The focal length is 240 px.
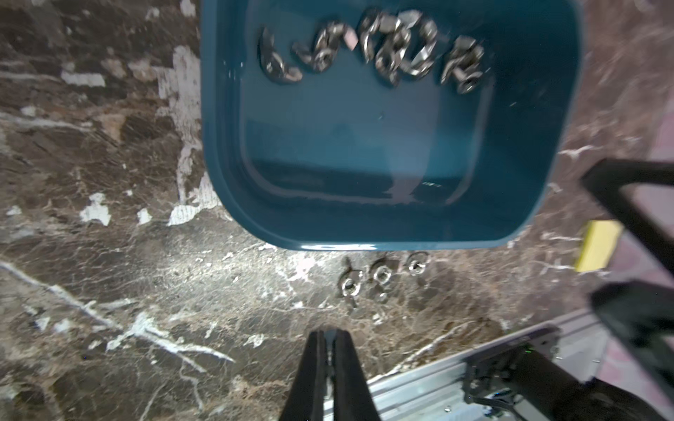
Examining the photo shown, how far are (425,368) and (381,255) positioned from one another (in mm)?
173

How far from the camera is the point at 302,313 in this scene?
0.21 m

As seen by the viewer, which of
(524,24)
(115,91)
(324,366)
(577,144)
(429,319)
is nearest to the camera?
(324,366)

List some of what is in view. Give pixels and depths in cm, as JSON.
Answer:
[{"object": "bare table", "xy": [146, 292], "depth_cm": 16.3}]

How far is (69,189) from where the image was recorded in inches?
5.37

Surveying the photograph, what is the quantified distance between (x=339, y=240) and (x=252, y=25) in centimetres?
13.4

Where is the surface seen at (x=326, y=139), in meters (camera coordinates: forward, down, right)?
(0.178, -0.050, -0.002)

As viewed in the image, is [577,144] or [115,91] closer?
[115,91]

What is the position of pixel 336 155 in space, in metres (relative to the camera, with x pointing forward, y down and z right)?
(0.183, -0.040, 0.005)

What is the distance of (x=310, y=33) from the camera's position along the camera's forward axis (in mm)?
158

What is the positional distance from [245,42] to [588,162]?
432mm

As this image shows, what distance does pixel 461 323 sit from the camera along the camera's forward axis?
0.971ft

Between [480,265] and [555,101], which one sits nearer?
[555,101]

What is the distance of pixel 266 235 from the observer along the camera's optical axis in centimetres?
11.7

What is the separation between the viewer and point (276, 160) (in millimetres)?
168

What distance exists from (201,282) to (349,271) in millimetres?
121

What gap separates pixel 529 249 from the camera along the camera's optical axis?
0.31 m

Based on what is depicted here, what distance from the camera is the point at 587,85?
0.28 m
